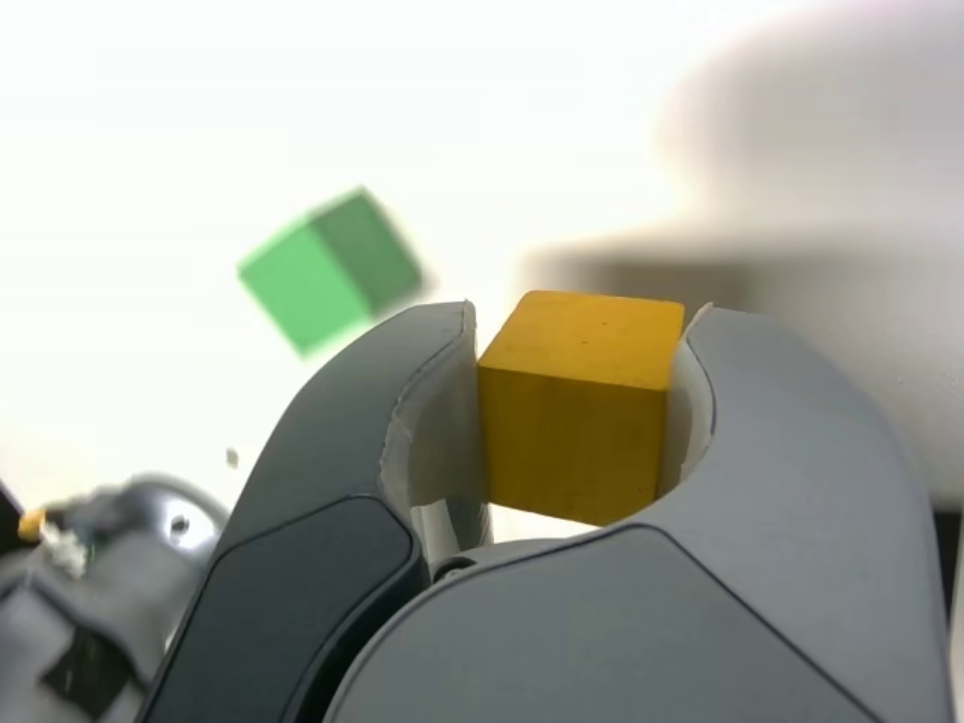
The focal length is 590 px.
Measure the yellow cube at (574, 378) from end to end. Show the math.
Real size ≈ 4.8 cm
Opposite edges: (553, 516), (588, 294)
Size in the image = sqrt((588 - 553)^2 + (516 - 294)^2) = 225 px
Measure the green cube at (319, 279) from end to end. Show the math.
Real size ≈ 5.4 cm
Opposite edges: (268, 313), (393, 232)
Size in the image = sqrt((393 - 268)^2 + (313 - 232)^2) = 149 px
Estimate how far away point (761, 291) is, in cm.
19.1
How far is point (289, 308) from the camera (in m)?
0.205
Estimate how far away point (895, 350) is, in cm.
18.7
